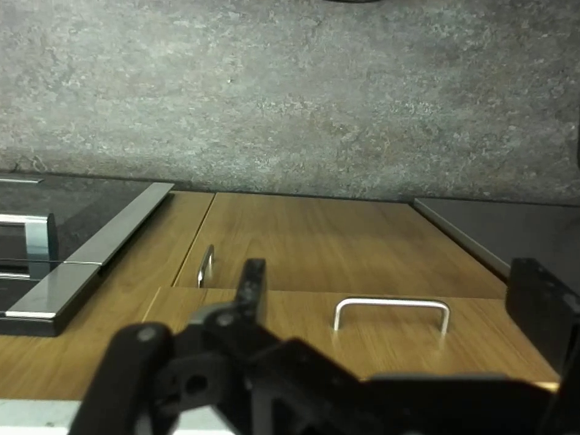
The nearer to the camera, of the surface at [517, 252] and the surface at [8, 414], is the surface at [8, 414].
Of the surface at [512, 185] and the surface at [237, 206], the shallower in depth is the surface at [237, 206].
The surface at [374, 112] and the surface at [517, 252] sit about 55 centimeters from each other.
